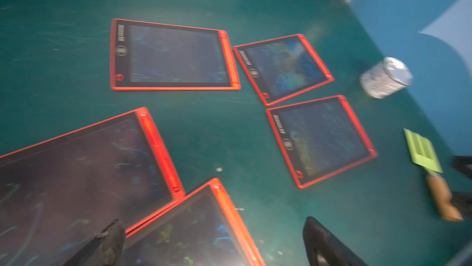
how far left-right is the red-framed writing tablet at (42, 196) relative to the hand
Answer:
Left: 7.8 in.
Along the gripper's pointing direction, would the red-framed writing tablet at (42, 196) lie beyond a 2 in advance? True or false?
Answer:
True.
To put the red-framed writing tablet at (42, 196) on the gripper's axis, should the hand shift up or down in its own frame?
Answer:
Down.
